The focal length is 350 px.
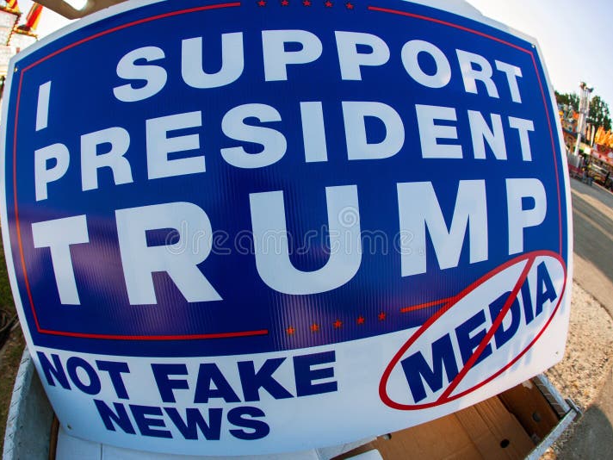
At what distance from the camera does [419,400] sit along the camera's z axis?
2471 mm

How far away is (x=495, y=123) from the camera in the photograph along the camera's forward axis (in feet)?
8.53

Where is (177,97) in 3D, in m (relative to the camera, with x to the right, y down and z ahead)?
(-0.82, -0.84, 2.17)

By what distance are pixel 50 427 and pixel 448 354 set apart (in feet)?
10.6

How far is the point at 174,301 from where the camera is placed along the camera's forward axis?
208cm

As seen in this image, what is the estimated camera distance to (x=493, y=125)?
8.49ft

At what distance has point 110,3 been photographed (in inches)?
163

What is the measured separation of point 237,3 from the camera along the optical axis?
2.33 m

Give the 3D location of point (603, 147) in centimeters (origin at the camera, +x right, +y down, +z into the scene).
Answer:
(2383, -659, 2858)

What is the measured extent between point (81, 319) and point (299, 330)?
1.43m

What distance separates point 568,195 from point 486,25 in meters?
1.57

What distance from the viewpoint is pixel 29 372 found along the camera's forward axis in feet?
8.77

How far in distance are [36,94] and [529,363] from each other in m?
4.29

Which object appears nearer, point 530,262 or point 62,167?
point 62,167

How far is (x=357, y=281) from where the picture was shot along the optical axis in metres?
2.15

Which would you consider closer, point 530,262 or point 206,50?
point 206,50

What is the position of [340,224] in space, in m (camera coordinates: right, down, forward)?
(0.20, -0.03, 2.09)

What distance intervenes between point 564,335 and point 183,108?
11.6 ft

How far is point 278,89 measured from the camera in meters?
2.18

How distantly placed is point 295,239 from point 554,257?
2.21 m
